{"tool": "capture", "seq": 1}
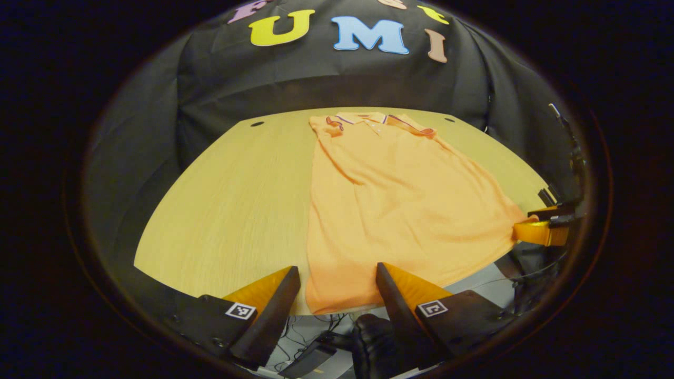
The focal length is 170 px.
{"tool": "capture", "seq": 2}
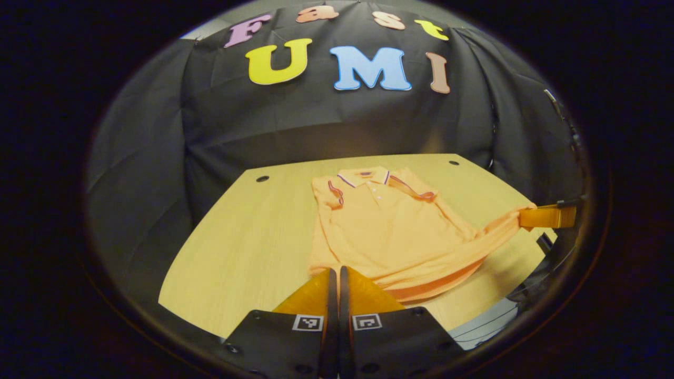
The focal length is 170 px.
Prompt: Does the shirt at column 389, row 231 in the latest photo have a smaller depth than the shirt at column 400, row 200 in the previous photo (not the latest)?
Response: No.

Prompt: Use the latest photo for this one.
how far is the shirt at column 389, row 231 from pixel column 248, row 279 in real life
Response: About 321 mm.

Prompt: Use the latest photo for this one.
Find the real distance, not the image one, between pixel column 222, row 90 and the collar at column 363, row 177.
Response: About 926 mm.

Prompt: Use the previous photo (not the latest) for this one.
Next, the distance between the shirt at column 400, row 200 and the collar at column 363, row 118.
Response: About 433 mm.

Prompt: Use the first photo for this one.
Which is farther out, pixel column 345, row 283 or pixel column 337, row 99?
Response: Pixel column 337, row 99.

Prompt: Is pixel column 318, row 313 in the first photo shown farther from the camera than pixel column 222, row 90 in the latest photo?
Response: No.

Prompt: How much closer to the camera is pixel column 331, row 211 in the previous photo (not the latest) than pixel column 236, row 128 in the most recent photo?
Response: 522 mm.

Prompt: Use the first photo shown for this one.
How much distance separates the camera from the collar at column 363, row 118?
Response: About 529 mm.

